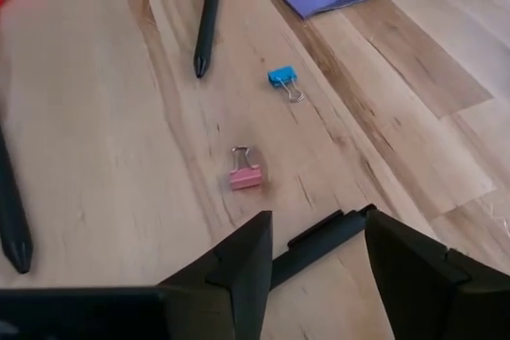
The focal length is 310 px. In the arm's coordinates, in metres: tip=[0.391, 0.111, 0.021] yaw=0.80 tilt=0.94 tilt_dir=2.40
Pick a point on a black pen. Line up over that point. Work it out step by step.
Black pen: pixel (317, 239)
Going straight down, the gripper lands at: (322, 246)
Error right in the image ≈ -0.002 m
Error up in the image ≈ 0.002 m
Image right, in the arm's axes = (cos(yaw), sin(yaw)) = (cos(0.80), sin(0.80)) = (0.697, 0.717)
Image up, in the arm's axes = (-sin(yaw), cos(yaw)) = (-0.717, 0.697)
Move = error right * image right + error up * image up = -0.002 * (0.697, 0.717) + 0.002 * (-0.717, 0.697) = (-0.003, 0.000) m
Goal = tip + move = (0.391, 0.111) + (-0.003, 0.000) = (0.388, 0.111) m
Length of the move = sqrt((-0.003)^2 + 0.000^2) = 0.003 m
Lined up before the move (within 0.02 m)? 0.003 < 0.02, so yes
